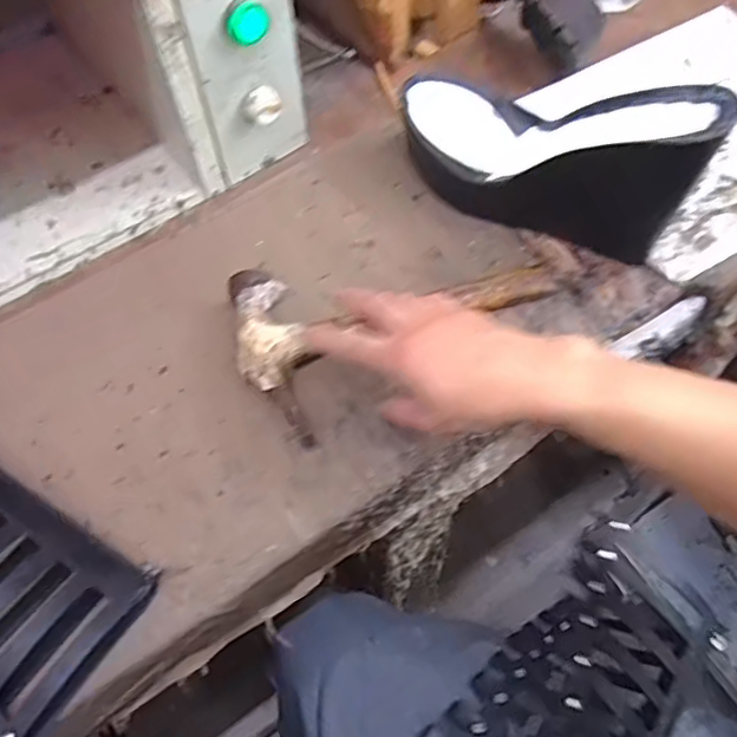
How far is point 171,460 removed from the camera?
46.4cm

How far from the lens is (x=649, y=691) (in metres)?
0.44

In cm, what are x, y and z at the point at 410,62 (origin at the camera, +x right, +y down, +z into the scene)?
(4.0, -29.5, 65.3)

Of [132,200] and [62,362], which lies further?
[132,200]

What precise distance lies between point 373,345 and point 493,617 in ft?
2.57

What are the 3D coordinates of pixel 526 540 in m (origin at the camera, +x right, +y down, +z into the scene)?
(0.260, 0.283, 1.115)

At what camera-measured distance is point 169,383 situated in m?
0.49

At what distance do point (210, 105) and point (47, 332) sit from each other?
0.21 metres

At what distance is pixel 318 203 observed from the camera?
57.2cm

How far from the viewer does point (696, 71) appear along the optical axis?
643mm

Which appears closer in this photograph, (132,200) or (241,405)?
(241,405)

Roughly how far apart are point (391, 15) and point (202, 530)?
0.48 meters

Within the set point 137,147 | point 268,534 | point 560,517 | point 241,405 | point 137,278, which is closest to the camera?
point 268,534

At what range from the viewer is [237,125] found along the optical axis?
21.61 inches

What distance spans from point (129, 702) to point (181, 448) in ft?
0.54

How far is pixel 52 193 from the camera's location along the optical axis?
0.58 metres

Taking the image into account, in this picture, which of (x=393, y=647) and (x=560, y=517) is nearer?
(x=393, y=647)

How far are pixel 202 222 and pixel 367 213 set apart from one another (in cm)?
13.8

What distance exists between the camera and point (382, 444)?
461 millimetres

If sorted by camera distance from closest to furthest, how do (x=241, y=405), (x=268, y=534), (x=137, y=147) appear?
(x=268, y=534) → (x=241, y=405) → (x=137, y=147)

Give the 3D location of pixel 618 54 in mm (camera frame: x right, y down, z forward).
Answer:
(259, -326, 703)

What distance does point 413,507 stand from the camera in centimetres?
51.7

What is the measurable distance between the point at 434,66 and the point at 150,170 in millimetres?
283
